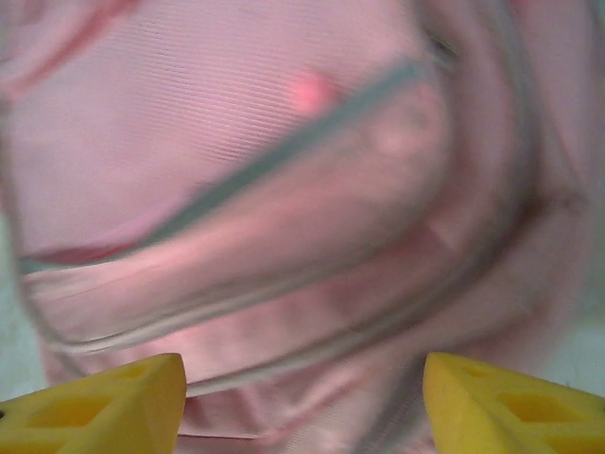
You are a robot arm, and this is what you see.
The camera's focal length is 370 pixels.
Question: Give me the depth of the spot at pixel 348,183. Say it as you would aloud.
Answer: Fourteen centimetres.

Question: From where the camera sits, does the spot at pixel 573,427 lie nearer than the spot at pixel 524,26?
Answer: Yes.

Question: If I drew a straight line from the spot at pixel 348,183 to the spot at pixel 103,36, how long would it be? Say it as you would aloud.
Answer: Fifteen centimetres.

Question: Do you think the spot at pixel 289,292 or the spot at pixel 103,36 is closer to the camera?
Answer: The spot at pixel 289,292.

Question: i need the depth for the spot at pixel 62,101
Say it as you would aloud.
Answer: Nineteen centimetres.

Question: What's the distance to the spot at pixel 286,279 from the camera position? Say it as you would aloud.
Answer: Fifteen centimetres.

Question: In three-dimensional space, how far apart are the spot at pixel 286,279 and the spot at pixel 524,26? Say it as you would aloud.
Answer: Thirteen centimetres.

